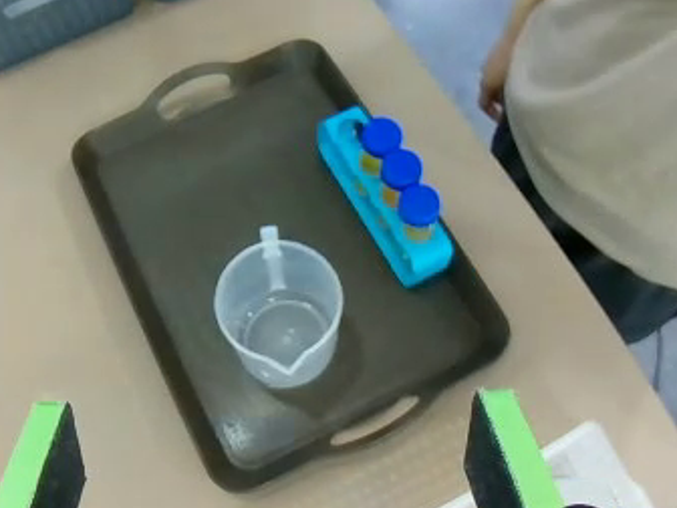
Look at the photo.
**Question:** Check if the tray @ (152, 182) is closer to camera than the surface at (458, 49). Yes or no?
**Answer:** yes

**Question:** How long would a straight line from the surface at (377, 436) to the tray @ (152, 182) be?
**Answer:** roughly 33.4 centimetres

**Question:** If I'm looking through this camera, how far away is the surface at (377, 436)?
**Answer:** roughly 58.1 centimetres

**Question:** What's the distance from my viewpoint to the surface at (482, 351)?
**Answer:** roughly 63.9 centimetres

